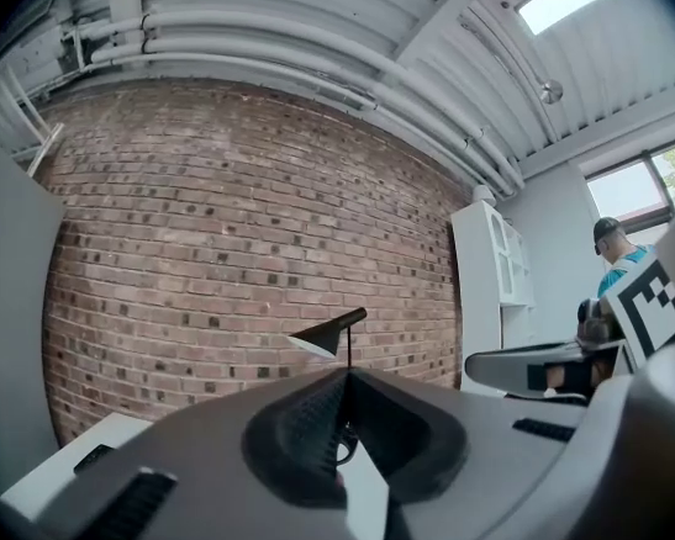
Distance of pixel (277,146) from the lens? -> The camera is 81.3 centimetres from pixel (277,146).
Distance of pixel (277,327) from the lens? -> The camera is 65.8 centimetres from pixel (277,327).
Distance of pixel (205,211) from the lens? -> The camera is 63.0 centimetres from pixel (205,211).
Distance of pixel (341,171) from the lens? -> The camera is 94.1 centimetres from pixel (341,171).
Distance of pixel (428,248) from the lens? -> The camera is 111.1 centimetres from pixel (428,248).
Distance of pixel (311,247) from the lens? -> The camera is 78.4 centimetres from pixel (311,247).
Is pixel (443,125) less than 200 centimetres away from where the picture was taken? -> Yes
